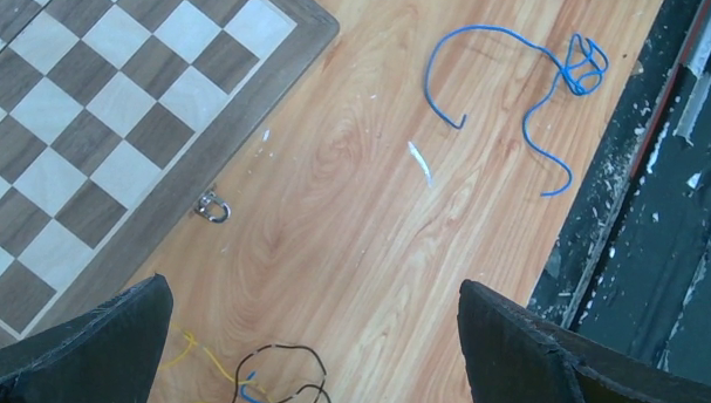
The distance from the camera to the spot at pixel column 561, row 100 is 0.383 m.
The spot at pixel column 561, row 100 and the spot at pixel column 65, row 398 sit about 0.377 m from each other.
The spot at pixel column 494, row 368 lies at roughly 0.119 m from the camera.
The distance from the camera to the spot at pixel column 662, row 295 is 0.371 m.
